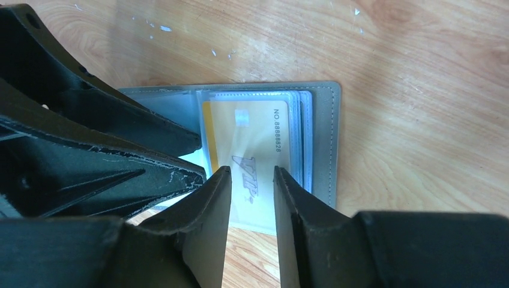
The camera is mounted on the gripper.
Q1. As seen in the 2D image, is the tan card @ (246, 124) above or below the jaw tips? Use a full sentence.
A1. In the 2D image, the tan card @ (246, 124) is above the jaw tips.

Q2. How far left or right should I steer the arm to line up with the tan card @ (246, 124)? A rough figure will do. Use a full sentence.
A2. The off-center distance of the tan card from the gripper centerline is 3 mm right.

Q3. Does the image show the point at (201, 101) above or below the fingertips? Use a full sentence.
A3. In the image, the point at (201, 101) is above the fingertips.

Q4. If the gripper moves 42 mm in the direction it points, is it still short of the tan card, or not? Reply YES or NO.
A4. NO

